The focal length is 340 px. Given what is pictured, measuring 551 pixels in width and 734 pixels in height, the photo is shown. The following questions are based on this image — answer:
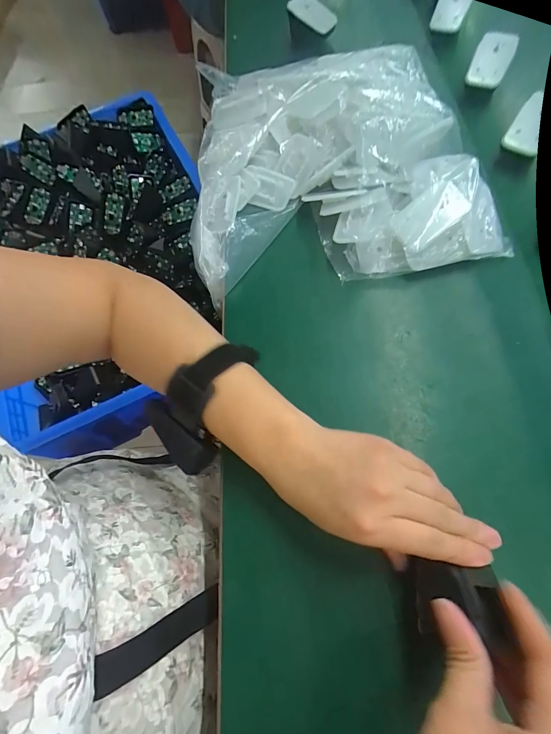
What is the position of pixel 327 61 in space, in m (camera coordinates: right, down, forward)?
(0.058, -0.339, 0.382)

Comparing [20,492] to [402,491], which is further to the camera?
[402,491]

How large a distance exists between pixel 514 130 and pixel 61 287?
45.0 cm

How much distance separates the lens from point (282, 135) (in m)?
0.384

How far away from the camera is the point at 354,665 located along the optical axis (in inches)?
8.75

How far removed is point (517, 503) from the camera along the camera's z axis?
26.2 centimetres

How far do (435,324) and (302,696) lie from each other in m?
0.292

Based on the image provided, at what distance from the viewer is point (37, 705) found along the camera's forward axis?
15.3 cm

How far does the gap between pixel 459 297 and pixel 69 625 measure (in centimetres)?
36.2

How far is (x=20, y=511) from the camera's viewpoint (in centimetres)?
16.3

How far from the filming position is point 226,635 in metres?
0.232

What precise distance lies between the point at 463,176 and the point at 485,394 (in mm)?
196

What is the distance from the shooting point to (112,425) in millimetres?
497

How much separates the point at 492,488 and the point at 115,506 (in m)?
0.323

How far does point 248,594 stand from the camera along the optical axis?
244mm

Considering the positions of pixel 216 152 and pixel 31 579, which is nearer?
pixel 31 579

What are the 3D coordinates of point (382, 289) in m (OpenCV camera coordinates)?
(0.103, -0.075, 0.329)

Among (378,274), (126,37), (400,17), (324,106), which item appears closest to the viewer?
(378,274)

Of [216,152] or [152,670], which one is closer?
[152,670]

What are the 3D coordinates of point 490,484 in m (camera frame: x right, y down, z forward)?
(0.167, 0.092, 0.268)

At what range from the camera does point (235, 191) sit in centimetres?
38.0

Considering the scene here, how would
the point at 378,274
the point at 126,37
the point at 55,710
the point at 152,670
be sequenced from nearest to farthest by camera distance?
the point at 55,710, the point at 152,670, the point at 378,274, the point at 126,37

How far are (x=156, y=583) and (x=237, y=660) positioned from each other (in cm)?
9.1
